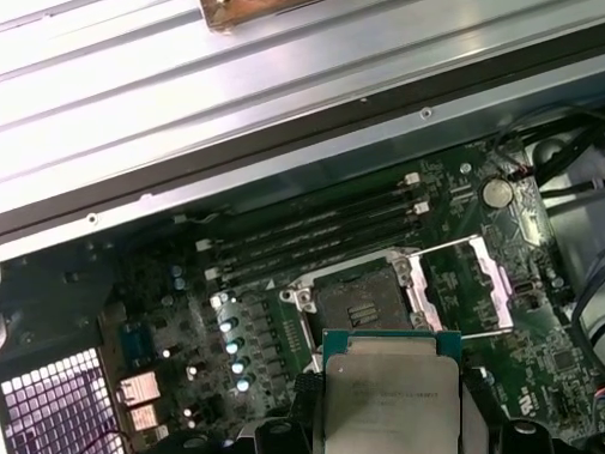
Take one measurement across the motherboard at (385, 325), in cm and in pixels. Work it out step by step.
Real size ≈ 30.1 cm
Edges: (121, 390), (565, 281)
Apparent size = √((565 - 121)² + (390 - 281)²) = 457 px
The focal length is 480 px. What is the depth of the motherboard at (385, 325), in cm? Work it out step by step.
Depth = focal length · real size / apparent size = 480 · 30.1 / 457 = 31.6 cm
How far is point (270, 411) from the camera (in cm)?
32.3
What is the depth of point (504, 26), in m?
0.361
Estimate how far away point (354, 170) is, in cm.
30.5
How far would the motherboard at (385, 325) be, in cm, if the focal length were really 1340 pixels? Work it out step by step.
Depth = focal length · real size / apparent size = 1340 · 30.1 / 457 = 88.3 cm
